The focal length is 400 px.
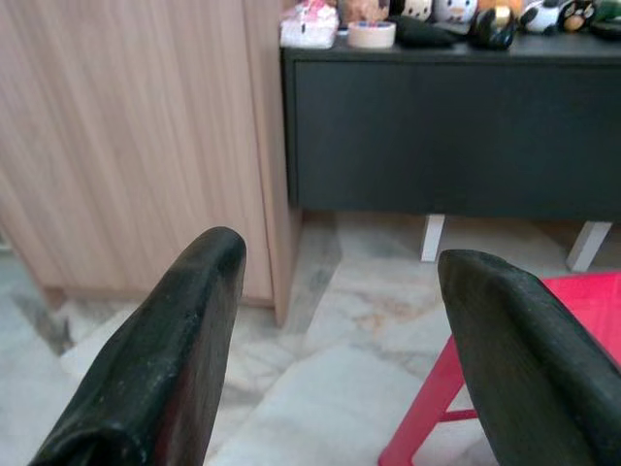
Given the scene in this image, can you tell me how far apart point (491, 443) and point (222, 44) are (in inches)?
23.25

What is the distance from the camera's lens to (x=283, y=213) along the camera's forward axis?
83.6 cm

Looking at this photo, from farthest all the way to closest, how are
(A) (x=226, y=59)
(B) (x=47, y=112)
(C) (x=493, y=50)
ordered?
(C) (x=493, y=50), (B) (x=47, y=112), (A) (x=226, y=59)

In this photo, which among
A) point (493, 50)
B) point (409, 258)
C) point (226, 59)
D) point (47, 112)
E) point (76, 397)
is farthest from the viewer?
point (409, 258)

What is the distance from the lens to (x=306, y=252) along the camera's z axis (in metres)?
1.132

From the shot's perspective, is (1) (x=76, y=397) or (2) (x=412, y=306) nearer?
(1) (x=76, y=397)

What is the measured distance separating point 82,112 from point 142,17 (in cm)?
19.5

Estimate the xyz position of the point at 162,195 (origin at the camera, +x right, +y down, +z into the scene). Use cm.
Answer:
(-27.9, -6.7, 71.8)

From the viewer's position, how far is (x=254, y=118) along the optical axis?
61.8cm

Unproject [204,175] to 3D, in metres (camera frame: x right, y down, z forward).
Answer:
(-0.192, -0.100, 0.685)

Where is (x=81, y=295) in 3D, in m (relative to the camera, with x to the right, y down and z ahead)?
(-0.564, 0.153, 0.940)

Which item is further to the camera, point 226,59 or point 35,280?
point 35,280

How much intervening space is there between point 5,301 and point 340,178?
2.884 ft

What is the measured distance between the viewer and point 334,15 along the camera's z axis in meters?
0.729

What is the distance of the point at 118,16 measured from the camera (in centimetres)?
54.2

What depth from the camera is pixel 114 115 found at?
2.074 feet

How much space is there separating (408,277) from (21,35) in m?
0.921

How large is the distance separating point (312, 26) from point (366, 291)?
2.022 ft

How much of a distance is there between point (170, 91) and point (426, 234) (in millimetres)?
710

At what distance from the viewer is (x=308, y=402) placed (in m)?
0.756

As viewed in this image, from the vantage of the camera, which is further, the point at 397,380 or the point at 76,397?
the point at 397,380

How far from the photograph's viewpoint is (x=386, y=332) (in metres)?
0.893

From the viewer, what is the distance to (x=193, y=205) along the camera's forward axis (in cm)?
72.6
